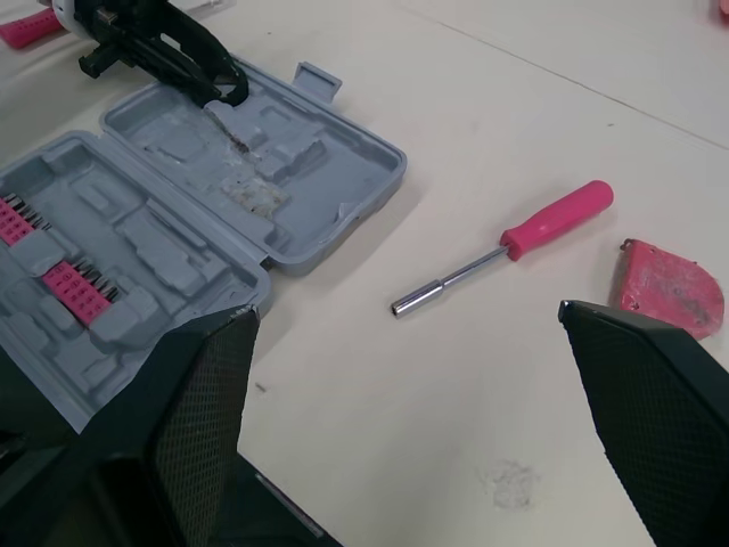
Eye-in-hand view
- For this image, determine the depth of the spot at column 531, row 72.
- about 43.1cm
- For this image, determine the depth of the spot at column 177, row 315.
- about 26.2cm
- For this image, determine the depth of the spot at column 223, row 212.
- about 29.5cm
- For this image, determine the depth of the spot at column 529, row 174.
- about 35.3cm
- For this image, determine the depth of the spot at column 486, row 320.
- about 28.4cm
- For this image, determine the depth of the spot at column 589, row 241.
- about 32.2cm
